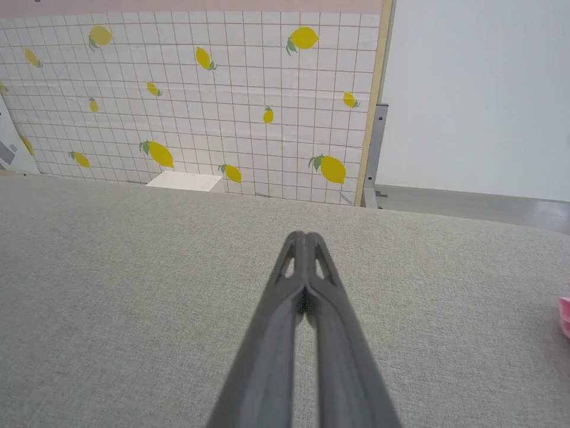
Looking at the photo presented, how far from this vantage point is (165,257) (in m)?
0.33

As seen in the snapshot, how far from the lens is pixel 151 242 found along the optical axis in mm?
347

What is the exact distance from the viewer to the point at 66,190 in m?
0.48

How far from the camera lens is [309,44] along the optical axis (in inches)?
29.38

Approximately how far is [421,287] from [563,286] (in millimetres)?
158

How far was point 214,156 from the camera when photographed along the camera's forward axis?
977 millimetres

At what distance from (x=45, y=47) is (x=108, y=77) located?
216 millimetres

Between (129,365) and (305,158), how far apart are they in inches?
30.12

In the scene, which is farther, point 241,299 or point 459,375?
point 241,299

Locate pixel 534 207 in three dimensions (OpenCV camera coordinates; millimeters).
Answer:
(896, -22, 1009)

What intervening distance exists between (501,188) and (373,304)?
101.3cm

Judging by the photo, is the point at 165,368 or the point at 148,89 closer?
the point at 165,368

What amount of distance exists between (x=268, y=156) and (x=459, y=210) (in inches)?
28.80

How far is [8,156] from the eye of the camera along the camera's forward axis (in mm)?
1163

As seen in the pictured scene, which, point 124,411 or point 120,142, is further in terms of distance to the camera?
point 120,142

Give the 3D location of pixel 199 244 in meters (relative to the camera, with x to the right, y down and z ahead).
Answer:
(-0.098, 0.036, 0.345)

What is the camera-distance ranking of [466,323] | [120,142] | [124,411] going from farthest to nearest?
[120,142], [466,323], [124,411]

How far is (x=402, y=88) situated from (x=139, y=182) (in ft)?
3.15

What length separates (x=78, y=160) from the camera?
3.639 ft

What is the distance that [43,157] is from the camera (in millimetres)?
1136

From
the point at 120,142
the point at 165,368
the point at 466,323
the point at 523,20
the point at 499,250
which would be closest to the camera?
the point at 165,368

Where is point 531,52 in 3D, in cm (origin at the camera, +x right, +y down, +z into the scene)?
(69.0, -45.3, 77.7)

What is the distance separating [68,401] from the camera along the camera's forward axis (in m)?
0.20
